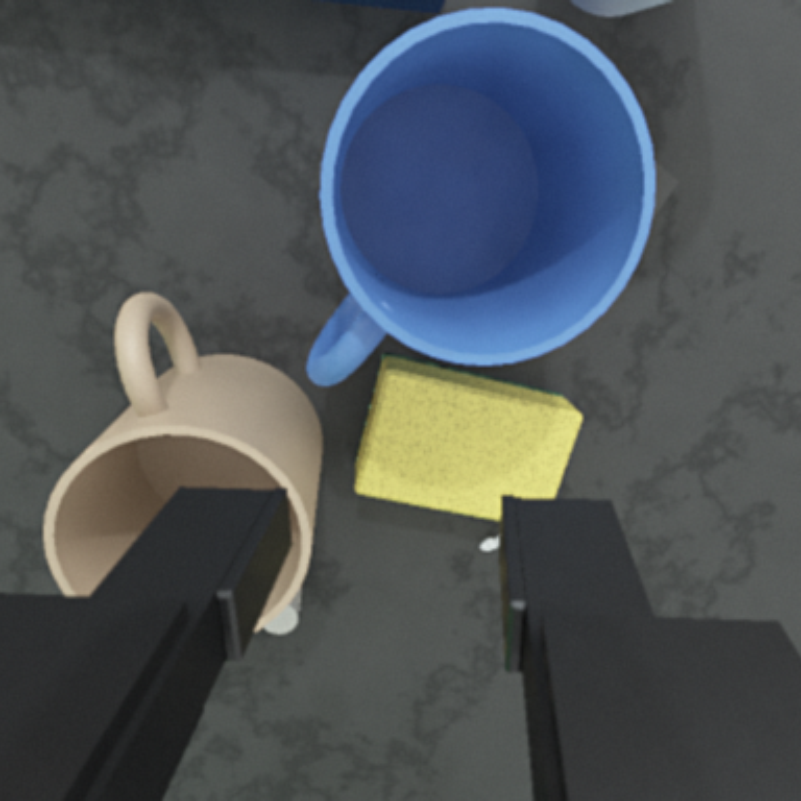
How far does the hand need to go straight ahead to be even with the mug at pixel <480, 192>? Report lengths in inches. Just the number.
8.5
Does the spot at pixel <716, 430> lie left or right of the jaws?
right
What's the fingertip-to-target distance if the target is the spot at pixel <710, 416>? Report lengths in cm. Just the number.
28.1
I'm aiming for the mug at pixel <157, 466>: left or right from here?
left
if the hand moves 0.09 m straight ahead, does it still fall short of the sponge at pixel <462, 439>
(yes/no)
Yes.
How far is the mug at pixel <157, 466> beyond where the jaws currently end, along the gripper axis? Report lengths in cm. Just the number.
18.2
